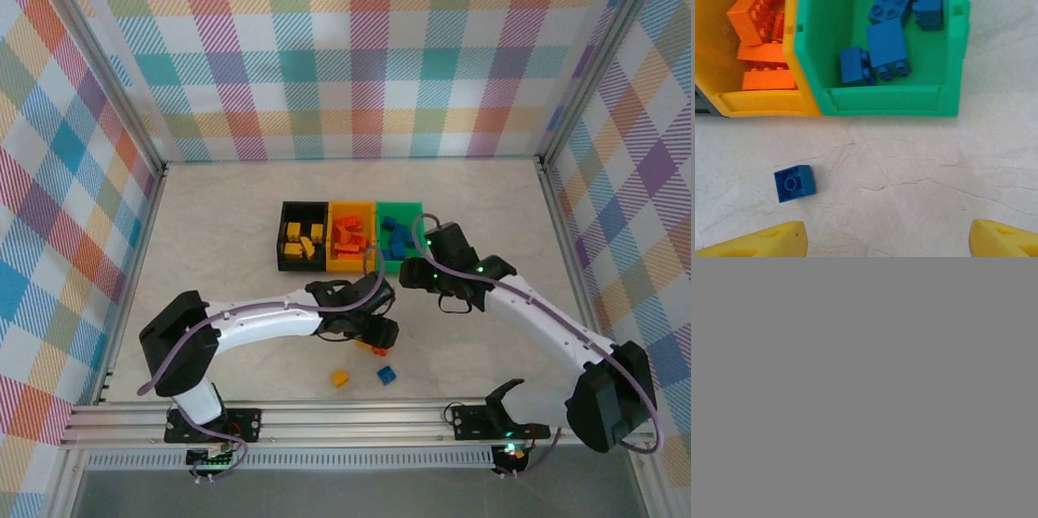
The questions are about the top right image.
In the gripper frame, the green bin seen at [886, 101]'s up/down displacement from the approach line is 1.9 cm up.
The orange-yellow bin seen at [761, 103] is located 19.4 cm from the end effector's fingertips.
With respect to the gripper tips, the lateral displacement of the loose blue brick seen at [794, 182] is 9.0 cm left.
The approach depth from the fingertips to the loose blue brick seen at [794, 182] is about 12.4 cm.
